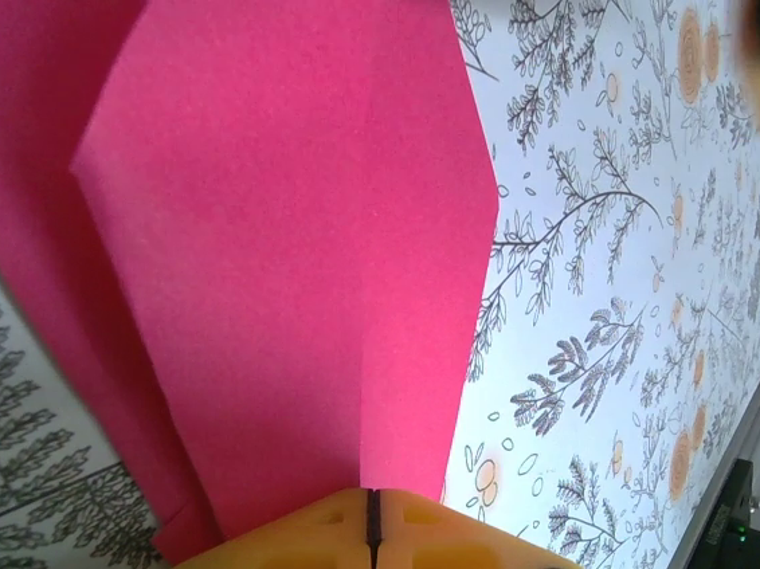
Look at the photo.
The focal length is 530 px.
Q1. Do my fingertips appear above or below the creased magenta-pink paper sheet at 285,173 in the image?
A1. Below

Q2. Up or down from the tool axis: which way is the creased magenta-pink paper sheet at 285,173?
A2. Up

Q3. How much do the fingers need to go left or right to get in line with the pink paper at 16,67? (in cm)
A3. Left by 3.8 cm

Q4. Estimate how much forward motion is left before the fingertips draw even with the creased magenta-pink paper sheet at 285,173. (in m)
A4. Around 0.012 m

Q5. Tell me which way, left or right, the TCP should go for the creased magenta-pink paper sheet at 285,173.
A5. Left

